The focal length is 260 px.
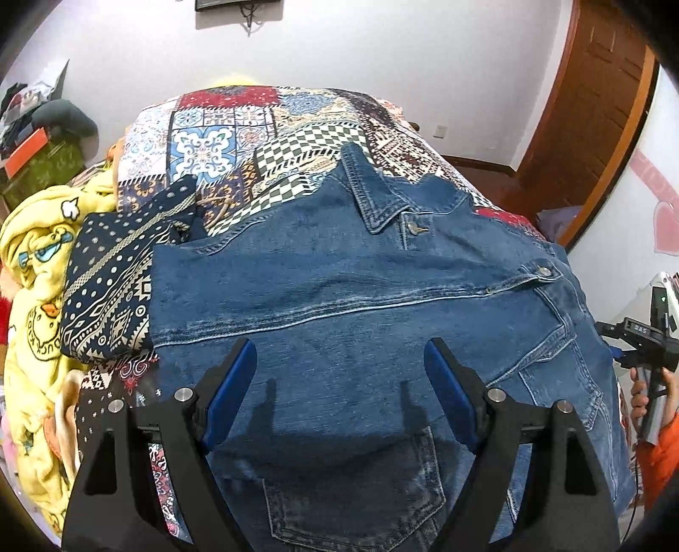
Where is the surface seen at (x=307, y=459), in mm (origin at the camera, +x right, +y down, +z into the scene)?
(-20, 112, 127)

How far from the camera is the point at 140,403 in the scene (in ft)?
0.52

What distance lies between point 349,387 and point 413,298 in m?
0.10

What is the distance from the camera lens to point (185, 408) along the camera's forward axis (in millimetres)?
63

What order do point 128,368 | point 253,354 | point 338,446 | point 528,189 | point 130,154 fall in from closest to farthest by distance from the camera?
point 253,354, point 338,446, point 128,368, point 130,154, point 528,189

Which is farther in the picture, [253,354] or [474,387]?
[253,354]

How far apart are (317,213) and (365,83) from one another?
1294 millimetres

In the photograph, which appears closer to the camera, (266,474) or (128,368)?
(266,474)

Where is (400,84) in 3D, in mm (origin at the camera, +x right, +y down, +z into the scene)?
(334, -1050, 1148)

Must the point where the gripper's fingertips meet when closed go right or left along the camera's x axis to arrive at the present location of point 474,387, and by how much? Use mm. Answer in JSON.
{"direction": "right", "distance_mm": 46}

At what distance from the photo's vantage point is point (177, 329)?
0.16 m

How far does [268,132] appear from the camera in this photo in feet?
1.49

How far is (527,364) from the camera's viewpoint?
7.34 inches

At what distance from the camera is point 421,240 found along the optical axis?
0.26 meters

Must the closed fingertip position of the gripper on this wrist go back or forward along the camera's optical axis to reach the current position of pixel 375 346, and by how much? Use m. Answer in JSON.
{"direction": "forward", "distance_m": 0.050}

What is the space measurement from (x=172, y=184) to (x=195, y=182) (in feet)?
0.12

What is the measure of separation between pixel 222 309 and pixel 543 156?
7.204 ft

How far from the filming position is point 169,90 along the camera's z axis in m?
0.84

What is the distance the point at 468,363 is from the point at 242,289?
0.19 meters

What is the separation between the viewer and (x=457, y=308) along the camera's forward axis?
0.704ft

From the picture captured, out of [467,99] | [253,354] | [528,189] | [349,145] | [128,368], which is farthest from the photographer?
[528,189]

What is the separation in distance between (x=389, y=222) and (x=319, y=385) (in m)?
0.18

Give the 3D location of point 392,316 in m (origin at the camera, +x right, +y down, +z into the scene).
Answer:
(0.041, 0.034, 0.199)

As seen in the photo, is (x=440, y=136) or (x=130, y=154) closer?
(x=130, y=154)

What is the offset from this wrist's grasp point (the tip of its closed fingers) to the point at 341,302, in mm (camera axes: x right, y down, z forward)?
(1, -12, 68)

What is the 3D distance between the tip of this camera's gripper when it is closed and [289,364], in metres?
0.05

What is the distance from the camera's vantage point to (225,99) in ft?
1.47
